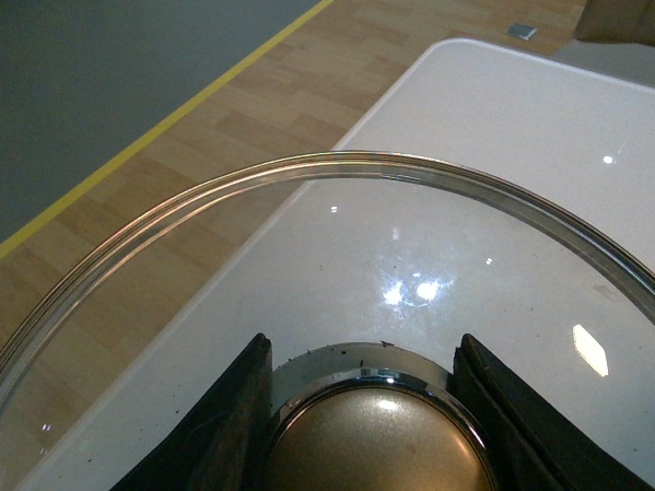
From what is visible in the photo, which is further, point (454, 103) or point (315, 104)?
point (315, 104)

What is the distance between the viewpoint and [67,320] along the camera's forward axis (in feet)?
0.472

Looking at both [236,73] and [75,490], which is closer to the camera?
[75,490]

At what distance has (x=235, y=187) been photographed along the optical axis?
0.168 m

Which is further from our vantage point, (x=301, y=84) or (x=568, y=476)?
(x=301, y=84)

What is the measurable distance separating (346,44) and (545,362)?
198.1 centimetres

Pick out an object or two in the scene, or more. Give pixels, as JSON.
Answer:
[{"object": "glass pot lid", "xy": [302, 240]}]

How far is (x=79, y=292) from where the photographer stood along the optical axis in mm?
146

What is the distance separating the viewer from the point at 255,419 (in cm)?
7.5

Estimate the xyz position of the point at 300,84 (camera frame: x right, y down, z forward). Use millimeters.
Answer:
(-114, -667, 1827)

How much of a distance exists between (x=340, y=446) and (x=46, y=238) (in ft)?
5.036

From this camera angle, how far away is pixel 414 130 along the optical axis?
46.2 centimetres

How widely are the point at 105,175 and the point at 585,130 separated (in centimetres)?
149.1

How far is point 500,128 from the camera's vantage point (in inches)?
18.19

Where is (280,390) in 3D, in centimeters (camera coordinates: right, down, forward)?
(-0.9, 2.8, 8.2)

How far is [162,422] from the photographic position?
0.974 feet

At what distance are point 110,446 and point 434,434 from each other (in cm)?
29.0

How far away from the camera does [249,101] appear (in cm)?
176.7
